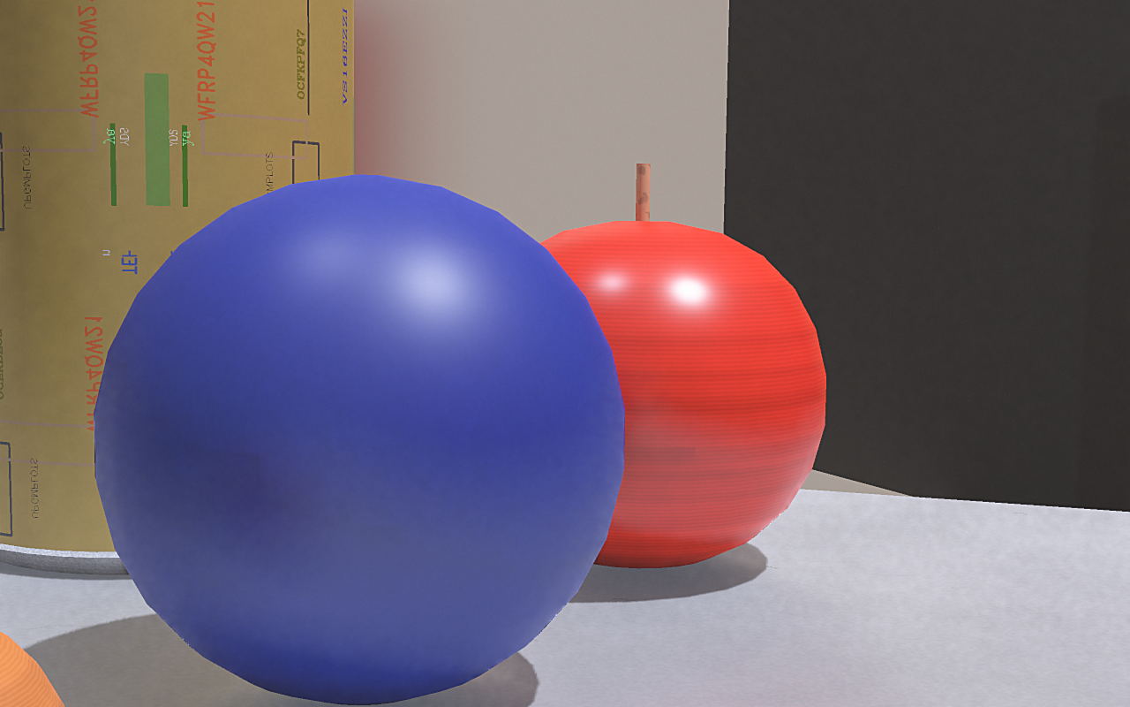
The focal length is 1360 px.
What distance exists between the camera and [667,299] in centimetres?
21.8

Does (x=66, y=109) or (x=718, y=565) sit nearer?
(x=66, y=109)

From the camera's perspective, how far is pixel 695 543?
0.227m

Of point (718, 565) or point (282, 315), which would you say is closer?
point (282, 315)

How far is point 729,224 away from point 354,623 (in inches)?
217.58

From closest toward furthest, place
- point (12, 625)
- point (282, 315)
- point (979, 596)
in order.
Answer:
point (282, 315) < point (12, 625) < point (979, 596)

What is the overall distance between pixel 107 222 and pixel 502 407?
105 mm

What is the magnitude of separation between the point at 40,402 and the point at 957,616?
0.154 m

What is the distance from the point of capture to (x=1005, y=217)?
4.266m

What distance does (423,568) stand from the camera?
147mm

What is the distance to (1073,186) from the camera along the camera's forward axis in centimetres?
402.5

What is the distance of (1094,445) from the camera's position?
3.987 metres

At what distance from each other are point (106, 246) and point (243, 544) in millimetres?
97

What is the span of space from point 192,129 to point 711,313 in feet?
0.298

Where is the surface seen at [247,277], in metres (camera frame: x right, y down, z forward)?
(-0.035, -0.008, 0.150)

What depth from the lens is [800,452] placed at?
0.228 meters

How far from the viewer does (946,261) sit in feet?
14.759

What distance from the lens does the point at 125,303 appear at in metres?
0.226

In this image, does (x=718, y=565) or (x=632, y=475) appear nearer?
(x=632, y=475)

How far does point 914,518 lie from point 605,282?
106mm

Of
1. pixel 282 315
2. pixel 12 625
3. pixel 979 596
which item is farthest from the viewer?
pixel 979 596

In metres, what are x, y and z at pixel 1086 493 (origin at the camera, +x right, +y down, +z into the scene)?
(1.538, 0.413, 4.019)

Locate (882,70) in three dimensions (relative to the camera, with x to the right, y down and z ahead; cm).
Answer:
(110.6, -98.6, 474.7)
